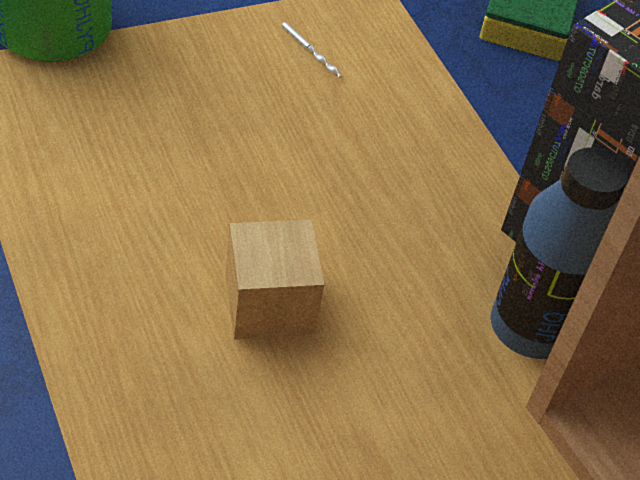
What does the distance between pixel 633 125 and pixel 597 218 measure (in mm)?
54

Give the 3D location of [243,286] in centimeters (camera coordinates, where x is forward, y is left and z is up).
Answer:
(61.4, 4.0, -2.4)

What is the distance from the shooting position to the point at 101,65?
775mm

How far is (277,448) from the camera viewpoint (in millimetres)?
607

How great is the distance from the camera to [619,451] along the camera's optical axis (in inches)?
24.17

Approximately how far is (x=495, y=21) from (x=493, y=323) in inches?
9.84

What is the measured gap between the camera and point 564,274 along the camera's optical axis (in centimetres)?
60.4

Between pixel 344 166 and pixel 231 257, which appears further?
pixel 344 166

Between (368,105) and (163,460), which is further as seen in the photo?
(368,105)

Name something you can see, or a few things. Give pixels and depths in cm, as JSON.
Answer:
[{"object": "bottle", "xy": [556, 251], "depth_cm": 59.5}]

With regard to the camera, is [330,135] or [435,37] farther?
[435,37]

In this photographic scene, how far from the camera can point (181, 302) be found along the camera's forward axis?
0.659 meters

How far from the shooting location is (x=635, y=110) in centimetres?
59.4

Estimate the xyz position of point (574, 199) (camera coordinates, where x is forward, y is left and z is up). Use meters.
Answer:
(0.581, -0.125, 0.020)

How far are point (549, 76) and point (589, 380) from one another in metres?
0.272

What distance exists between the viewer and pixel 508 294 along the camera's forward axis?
25.35 inches

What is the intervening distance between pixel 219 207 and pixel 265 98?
0.330ft

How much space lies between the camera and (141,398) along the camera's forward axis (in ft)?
2.024
